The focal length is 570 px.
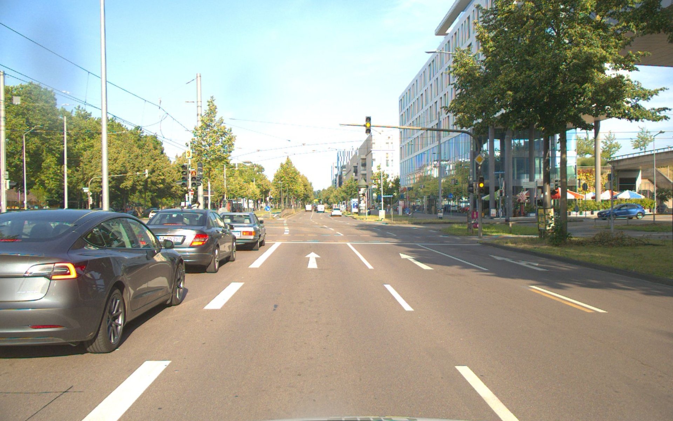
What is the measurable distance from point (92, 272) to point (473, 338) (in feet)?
14.1

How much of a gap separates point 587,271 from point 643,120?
8.89 m

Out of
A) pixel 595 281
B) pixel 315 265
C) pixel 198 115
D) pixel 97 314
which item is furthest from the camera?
pixel 198 115

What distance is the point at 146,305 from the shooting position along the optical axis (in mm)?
7229

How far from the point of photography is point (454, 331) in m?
7.21

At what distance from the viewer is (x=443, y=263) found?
16148mm

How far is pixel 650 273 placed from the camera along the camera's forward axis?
1305cm

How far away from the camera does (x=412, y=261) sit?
16.6 m

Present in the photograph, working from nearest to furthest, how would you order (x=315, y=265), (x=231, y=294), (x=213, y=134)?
(x=231, y=294)
(x=315, y=265)
(x=213, y=134)

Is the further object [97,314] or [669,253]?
[669,253]

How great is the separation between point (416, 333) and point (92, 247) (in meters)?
3.83

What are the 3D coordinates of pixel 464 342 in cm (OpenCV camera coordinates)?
(141, 149, 653)

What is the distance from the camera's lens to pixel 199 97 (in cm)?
3340

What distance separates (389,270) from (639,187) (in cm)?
7557

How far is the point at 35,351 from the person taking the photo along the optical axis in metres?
5.57

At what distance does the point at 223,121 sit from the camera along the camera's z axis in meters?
31.8

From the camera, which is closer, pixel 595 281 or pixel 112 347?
pixel 112 347

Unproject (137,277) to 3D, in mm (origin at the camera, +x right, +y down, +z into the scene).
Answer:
(-2383, 783, 6590)

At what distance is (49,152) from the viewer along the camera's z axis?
70988mm

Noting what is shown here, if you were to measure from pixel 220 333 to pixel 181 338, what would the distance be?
489 millimetres

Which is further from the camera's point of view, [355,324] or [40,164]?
[40,164]

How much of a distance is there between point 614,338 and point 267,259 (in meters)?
11.2

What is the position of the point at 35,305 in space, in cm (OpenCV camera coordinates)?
(-265, 81, 490)
